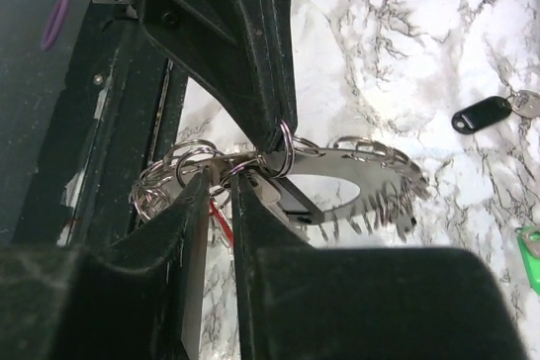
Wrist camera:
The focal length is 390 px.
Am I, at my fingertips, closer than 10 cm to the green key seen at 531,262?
no
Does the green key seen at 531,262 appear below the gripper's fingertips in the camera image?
yes
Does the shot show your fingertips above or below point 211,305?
above
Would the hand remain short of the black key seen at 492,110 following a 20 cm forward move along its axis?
no
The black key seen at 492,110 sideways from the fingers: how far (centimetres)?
22.1 cm to the right
